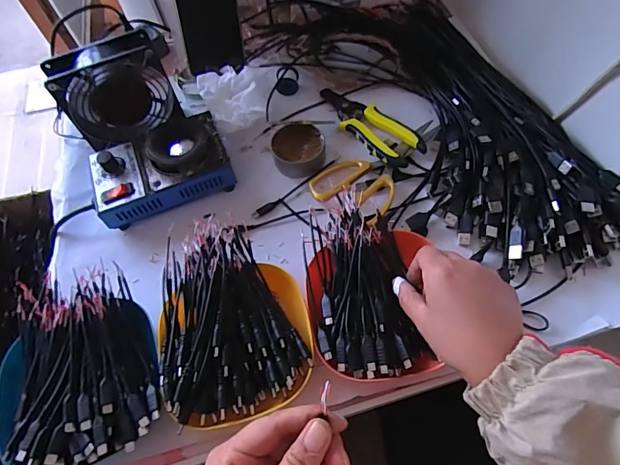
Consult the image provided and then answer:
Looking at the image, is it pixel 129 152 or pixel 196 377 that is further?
pixel 129 152

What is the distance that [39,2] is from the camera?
109.0 centimetres

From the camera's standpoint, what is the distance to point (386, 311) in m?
0.38

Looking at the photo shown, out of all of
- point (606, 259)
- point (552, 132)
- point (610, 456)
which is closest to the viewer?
point (610, 456)

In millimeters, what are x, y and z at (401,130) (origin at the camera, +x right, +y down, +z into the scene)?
(111, -124, 513)

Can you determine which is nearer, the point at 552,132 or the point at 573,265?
the point at 573,265

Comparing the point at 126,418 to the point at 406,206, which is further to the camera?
the point at 406,206

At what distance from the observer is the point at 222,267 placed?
41.0 cm

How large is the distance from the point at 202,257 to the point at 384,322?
0.18 meters

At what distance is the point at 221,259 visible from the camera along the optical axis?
1.356 ft

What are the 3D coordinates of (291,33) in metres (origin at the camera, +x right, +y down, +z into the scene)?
(-0.024, -0.261, 0.567)

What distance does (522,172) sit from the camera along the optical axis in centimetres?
45.1

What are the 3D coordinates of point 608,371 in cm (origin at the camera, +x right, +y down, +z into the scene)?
(18.7, 8.7, 25.9)

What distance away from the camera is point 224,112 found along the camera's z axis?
1.775ft

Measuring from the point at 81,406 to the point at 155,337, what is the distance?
0.07 metres

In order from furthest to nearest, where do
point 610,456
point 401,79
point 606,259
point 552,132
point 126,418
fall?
point 401,79 > point 552,132 > point 606,259 > point 126,418 > point 610,456

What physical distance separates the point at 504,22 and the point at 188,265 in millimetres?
497

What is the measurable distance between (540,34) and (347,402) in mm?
470

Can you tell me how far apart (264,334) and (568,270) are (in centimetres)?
30.2

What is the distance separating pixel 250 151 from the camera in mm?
543

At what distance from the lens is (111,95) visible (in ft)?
1.70

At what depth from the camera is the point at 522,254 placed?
1.343 ft

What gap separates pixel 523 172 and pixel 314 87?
0.968 feet
